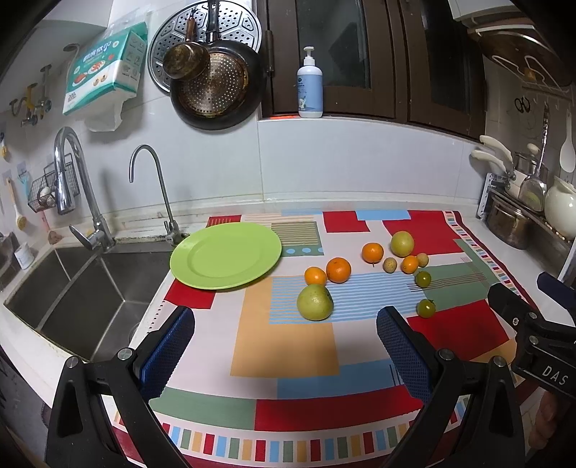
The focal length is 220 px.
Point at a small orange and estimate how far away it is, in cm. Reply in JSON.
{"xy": [338, 270], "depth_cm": 33.7}
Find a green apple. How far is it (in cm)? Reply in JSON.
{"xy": [315, 302], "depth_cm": 27.0}
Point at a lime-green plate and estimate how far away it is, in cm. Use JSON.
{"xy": [226, 255], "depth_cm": 42.1}
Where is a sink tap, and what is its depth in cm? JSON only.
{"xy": [100, 236], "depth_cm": 47.3}
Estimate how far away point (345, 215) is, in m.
0.535
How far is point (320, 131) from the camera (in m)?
0.461
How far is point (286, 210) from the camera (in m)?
0.553
